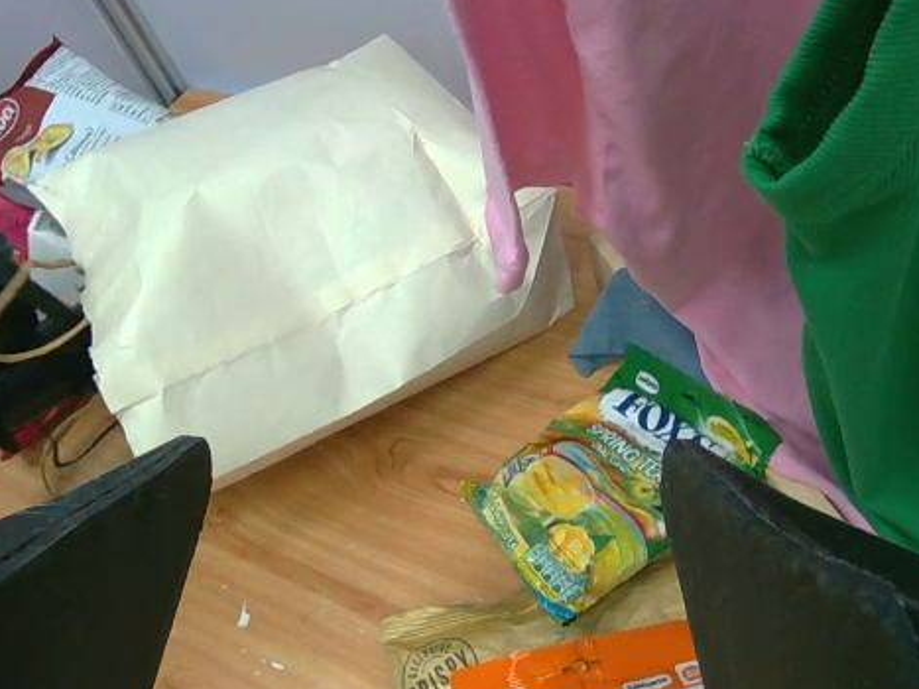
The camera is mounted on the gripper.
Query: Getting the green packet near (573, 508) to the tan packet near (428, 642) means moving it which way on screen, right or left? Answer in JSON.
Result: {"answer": "left"}
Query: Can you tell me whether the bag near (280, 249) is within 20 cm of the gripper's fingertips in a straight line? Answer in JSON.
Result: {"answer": false}
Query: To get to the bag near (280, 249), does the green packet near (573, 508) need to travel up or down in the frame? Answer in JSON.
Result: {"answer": "up"}
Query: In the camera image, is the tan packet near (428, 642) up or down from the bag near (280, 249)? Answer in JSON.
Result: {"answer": "down"}
